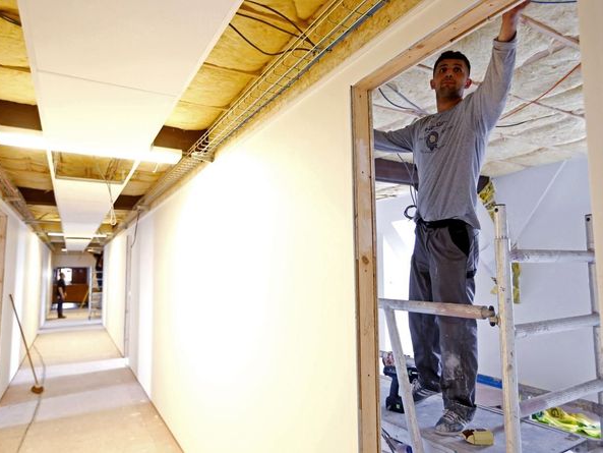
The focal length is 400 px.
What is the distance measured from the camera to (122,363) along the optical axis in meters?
6.52

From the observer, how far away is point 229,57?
2005mm

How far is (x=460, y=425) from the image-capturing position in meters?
1.58

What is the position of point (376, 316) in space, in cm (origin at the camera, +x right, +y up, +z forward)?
(25, -30, 133)

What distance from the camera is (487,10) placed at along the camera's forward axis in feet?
3.17

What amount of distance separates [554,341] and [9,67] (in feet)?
15.8

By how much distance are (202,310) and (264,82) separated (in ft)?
5.51

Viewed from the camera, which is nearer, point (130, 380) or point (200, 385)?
point (200, 385)

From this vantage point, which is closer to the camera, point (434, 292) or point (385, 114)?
point (434, 292)

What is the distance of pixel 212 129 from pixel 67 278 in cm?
1864

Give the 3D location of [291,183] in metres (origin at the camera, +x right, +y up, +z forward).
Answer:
(-0.04, 0.19, 1.79)

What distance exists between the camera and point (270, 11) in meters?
1.64

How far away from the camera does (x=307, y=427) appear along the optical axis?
5.21ft

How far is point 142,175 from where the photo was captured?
4.38 meters

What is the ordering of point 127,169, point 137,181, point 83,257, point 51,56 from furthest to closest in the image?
point 83,257
point 137,181
point 127,169
point 51,56

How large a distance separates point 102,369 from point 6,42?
5.55m

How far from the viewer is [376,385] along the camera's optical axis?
1324 mm

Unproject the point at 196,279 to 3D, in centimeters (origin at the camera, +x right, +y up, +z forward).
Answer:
(-81, -41, 311)

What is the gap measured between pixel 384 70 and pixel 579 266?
11.6 ft

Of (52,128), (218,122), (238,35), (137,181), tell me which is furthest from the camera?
(137,181)

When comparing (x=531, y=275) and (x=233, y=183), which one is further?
(x=531, y=275)

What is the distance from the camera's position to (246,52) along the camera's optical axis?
77.1 inches

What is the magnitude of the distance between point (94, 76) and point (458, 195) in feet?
5.07
